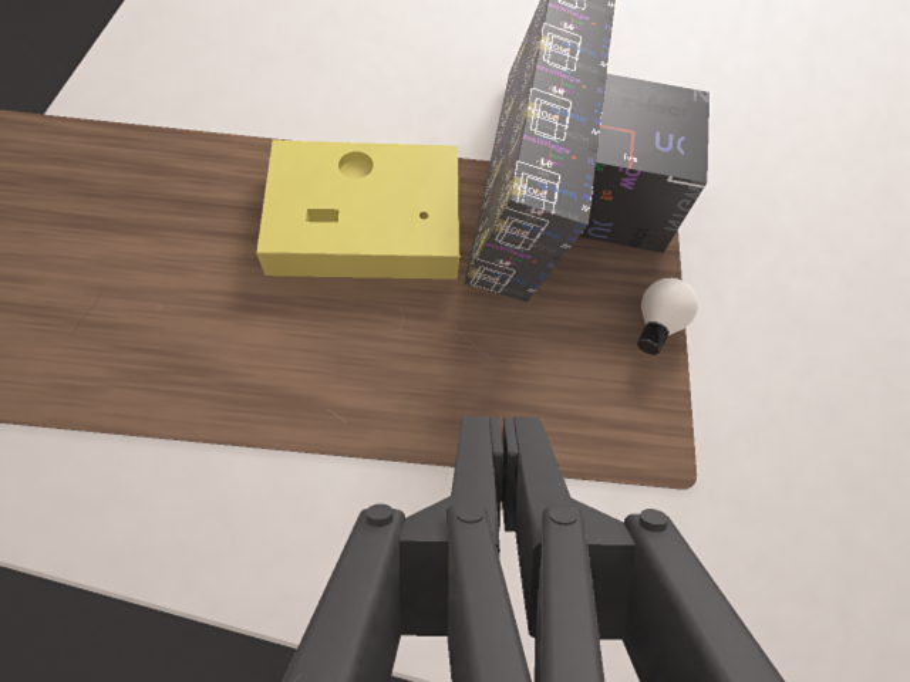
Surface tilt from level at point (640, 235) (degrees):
90
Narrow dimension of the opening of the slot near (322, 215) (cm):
1.0
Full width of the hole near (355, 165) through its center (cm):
2.1
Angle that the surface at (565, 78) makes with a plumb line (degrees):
79
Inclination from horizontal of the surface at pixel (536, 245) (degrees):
90
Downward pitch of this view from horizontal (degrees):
64
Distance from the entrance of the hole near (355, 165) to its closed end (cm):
0.7
